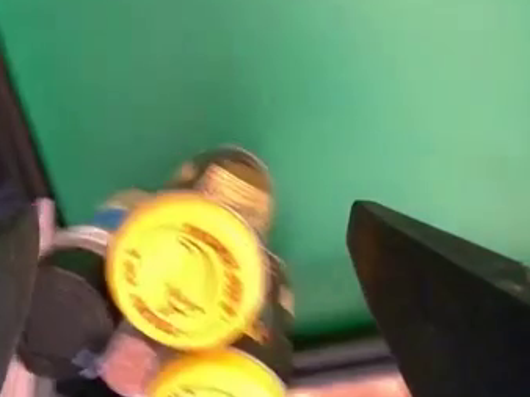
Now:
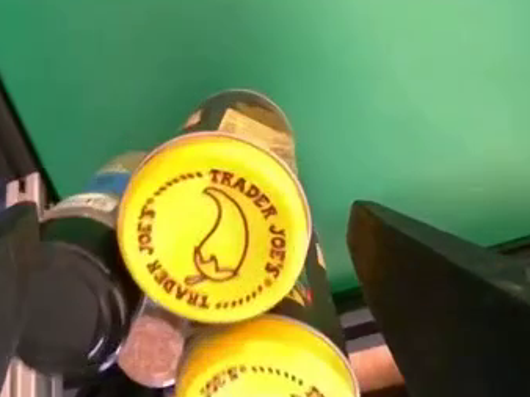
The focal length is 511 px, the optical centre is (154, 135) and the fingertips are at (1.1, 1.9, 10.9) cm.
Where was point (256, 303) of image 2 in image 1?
[213, 335]
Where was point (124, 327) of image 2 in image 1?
[106, 343]
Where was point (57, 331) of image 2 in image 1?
[50, 341]
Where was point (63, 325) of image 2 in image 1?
[57, 335]
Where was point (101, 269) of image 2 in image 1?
[92, 292]
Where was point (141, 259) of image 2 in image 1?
[125, 290]
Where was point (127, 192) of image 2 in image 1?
[117, 234]
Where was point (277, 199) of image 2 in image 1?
[239, 254]
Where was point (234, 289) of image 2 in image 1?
[198, 322]
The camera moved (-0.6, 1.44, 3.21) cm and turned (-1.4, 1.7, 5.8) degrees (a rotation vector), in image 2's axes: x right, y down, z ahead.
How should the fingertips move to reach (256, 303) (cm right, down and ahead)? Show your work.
Same point in image 1: (213, 335)
Lens distortion: small
Without the rotation = (213, 335) rotated by (1.4, -1.7, -5.8) degrees = (216, 314)
Shift in x = 216 - 256 = -40 px
Pixels from centre = 216 - 154 = 62 px
Depth = (focal length × move right - pixels from centre × move ahead) / shift = (511 × (-0.6) - 62 × 3.21) / (-40) = (-306.6 - 199.02) / (-40) = -505.62 / (-40) = 12.6 cm
Right of the camera = (x - centre x) × depth / focal length = (256 - 154) × 12.6 / 511 = 2.5 cm
Down from the camera = (y - centre y) × depth / focal length = (303 - 135) × 12.6 / 511 = 4.1 cm
Offset = (right, down, depth) - fingertips = (2.5, 4.1, 12.6) - (1.1, 1.9, 10.9) = (1.4, 2.2, 1.7) cm
Would the fingertips close on that exact spot? no
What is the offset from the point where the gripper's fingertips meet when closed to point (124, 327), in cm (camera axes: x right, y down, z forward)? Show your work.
Same point in image 1: (106, 343)
Lens distortion: small, but the parallax is too slight for a reliable depth
Depth by eye ≈ 14.6 cm
Right of the camera = (x - centre x) × depth / focal length = (124 - 154) × 14.6 / 511 = -0.9 cm
Down from the camera = (y - centre y) × depth / focal length = (327 - 135) × 14.6 / 511 = 5.5 cm
Offset = (right, down, depth) - fingertips = (-0.9, 5.5, 14.6) - (1.1, 1.9, 10.9) = (-2.0, 3.6, 3.7) cm
Would the fingertips close on that exact spot? no
